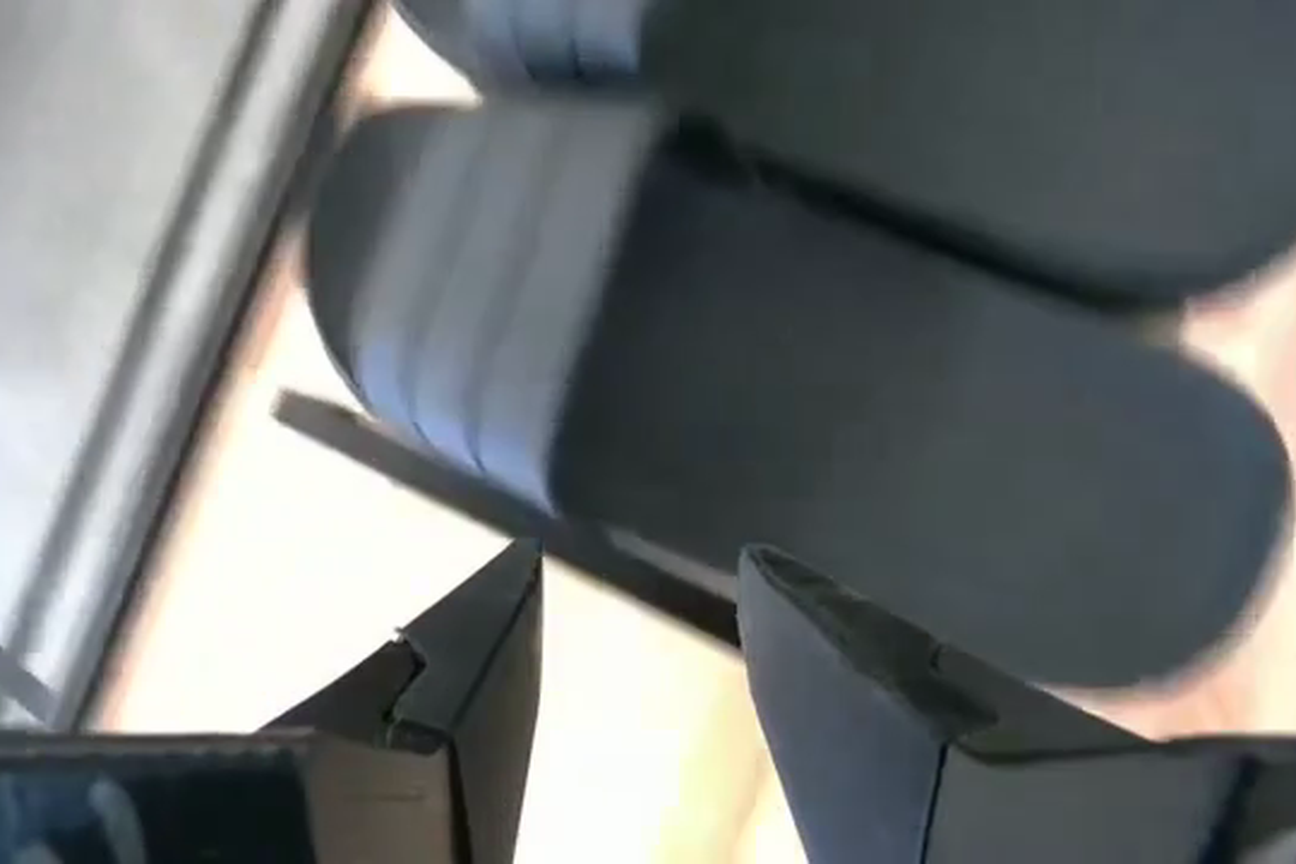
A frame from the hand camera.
the black slide near (673, 349) real width (inches):
3.3
the black slide near (673, 349) size along longest axis (inches):
9.3
